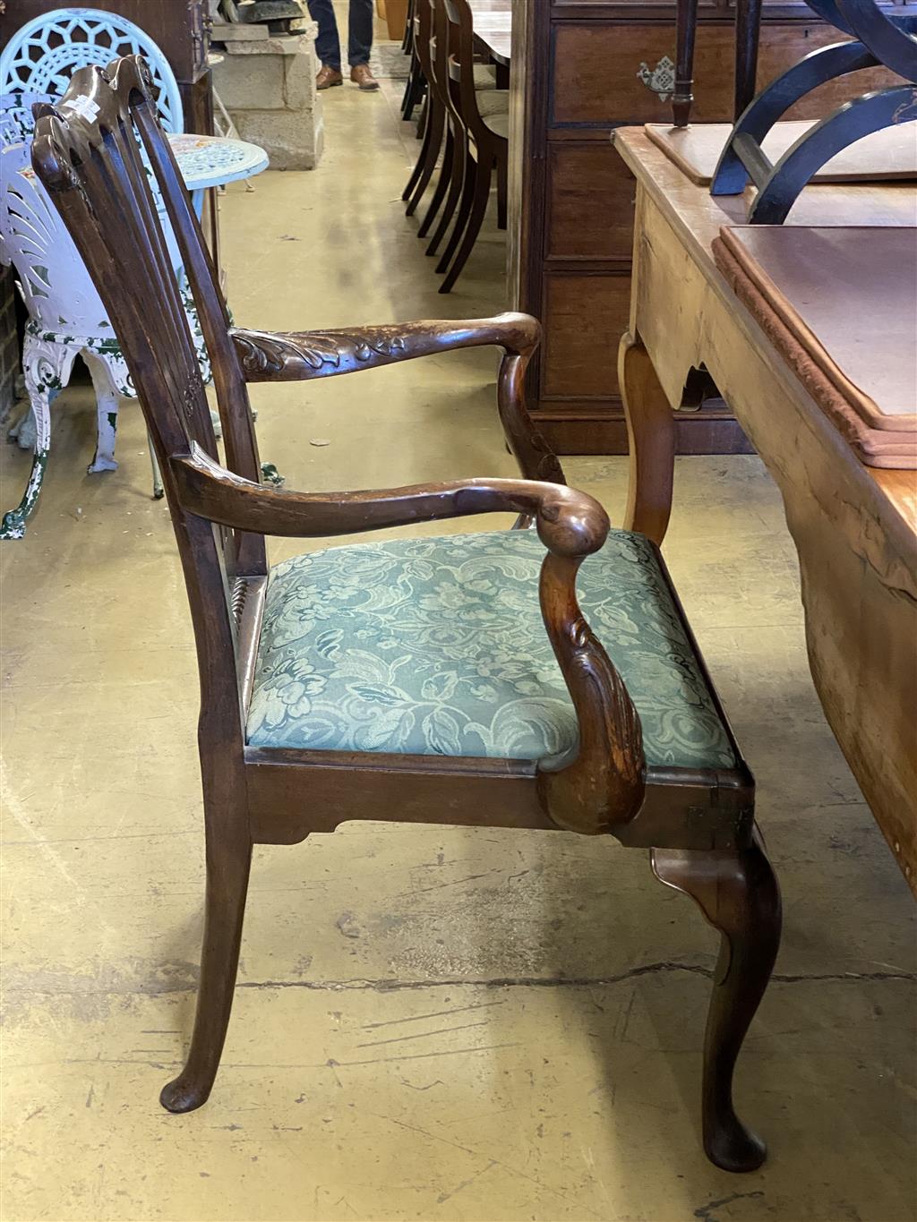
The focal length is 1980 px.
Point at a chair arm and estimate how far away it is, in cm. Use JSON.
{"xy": [568, 629], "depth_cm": 167.5}
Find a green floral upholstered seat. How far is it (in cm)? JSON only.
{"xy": [468, 652], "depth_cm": 187.1}
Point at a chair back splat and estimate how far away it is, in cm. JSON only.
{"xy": [160, 327], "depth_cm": 175.0}
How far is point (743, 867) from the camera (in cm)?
178.4
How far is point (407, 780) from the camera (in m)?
1.80
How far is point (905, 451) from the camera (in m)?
1.44
